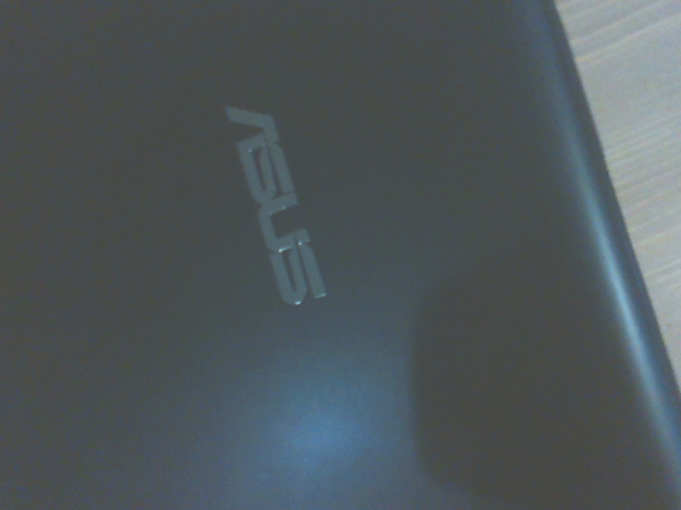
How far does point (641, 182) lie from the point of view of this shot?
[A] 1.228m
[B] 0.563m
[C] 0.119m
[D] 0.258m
D

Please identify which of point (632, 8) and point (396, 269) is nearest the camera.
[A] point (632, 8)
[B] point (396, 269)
B

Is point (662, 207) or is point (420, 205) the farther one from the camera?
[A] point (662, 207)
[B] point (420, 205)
A

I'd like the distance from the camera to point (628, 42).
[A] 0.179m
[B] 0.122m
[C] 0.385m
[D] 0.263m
D

